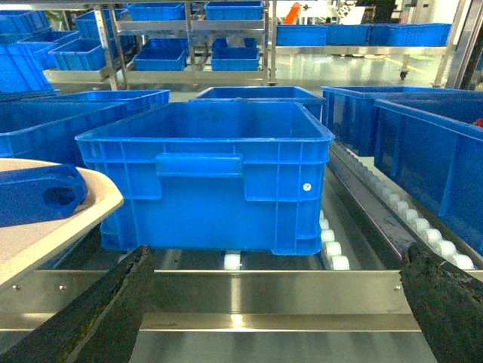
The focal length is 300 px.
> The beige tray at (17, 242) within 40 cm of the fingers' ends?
Yes
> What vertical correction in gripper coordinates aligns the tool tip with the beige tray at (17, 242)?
Down 9.3 cm
